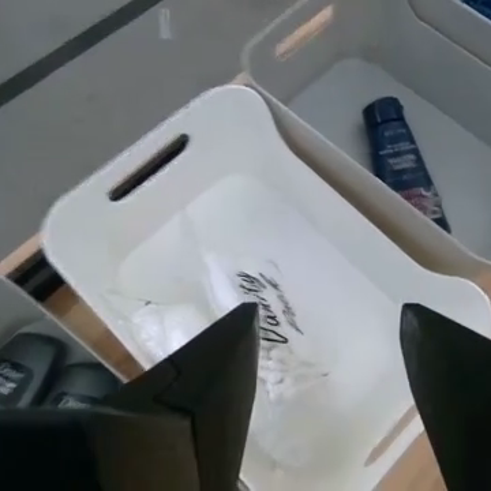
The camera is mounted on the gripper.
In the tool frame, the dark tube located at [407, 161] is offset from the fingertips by sixty-eight millimetres to the right, eight millimetres up and two hundred eleven millimetres forward.
